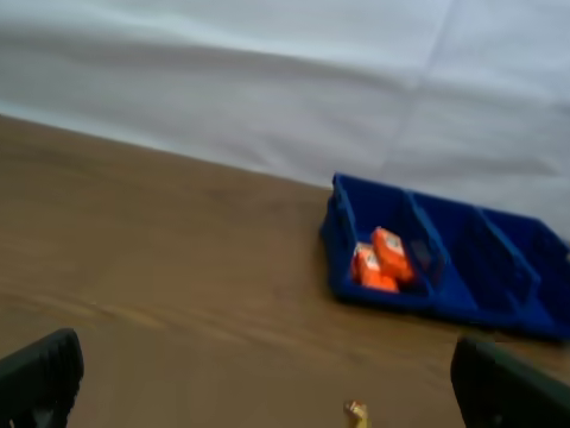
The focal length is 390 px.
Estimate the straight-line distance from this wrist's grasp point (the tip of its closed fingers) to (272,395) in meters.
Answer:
0.23

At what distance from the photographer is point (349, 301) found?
0.41m

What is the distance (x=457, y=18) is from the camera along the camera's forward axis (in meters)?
0.52

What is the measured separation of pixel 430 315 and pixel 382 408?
142 millimetres

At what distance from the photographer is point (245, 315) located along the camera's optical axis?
0.36m

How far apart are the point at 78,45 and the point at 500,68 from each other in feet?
1.94

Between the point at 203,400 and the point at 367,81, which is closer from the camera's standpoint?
the point at 203,400

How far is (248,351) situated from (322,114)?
0.37 meters

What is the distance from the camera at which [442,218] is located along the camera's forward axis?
20.44 inches

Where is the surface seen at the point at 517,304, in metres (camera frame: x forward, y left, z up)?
(0.415, -0.241, -0.095)

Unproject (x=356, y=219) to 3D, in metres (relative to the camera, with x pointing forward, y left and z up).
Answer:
(0.517, -0.094, -0.007)

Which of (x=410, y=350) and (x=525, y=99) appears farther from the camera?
(x=525, y=99)

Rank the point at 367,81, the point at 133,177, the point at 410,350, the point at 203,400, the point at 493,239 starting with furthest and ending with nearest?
the point at 367,81 > the point at 133,177 > the point at 493,239 > the point at 410,350 > the point at 203,400

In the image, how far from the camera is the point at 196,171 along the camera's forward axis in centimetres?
57.8

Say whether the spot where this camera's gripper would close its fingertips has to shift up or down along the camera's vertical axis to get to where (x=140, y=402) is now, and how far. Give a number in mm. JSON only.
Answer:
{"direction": "down", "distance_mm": 98}

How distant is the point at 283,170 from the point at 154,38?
0.875ft

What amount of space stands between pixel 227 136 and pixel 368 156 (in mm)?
221

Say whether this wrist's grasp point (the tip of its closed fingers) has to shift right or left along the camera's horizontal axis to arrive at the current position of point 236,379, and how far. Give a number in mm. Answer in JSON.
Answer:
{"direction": "left", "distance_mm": 32}

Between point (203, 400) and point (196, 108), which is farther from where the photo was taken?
point (196, 108)

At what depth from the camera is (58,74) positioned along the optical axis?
544 millimetres

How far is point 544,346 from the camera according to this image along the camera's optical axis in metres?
0.44

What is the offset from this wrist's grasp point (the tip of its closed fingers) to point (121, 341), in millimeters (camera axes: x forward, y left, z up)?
(205, 126, -67)

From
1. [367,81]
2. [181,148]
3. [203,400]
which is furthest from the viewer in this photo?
[181,148]

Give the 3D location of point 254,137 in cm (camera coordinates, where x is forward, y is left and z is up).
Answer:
(59.1, 4.7, 11.8)

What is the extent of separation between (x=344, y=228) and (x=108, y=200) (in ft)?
0.93

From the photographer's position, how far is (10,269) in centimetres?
32.9

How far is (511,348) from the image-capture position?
1.385 ft
